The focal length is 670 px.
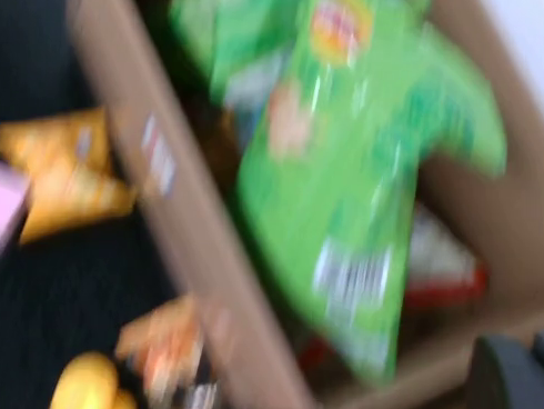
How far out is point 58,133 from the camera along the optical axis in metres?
0.415

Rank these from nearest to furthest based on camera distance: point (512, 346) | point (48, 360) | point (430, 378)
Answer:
point (512, 346)
point (430, 378)
point (48, 360)

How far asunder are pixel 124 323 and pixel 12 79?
6.88 inches

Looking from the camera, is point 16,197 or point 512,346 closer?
point 512,346

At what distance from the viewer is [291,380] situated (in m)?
0.276

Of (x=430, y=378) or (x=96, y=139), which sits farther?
(x=96, y=139)

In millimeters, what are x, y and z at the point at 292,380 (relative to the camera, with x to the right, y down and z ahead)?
(8, 72, 276)

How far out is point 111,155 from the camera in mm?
433

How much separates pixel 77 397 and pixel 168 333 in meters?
0.064

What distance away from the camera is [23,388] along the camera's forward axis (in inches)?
15.03

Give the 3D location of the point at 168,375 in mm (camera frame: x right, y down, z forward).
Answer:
(-63, 103, 404)

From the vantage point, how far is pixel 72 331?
39.8 centimetres

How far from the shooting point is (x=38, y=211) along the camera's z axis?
1.312ft

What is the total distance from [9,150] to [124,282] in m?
0.108

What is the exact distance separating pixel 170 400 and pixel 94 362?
5.1 cm

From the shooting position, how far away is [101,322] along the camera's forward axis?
0.404 m

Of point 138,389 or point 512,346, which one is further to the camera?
point 138,389

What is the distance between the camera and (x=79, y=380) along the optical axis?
38.3cm

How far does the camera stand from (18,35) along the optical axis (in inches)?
17.39

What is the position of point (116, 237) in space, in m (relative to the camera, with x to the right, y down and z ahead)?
(-0.099, 0.021, 0.420)

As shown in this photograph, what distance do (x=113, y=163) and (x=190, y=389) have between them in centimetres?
15.1

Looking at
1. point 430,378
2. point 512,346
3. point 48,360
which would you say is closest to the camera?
point 512,346
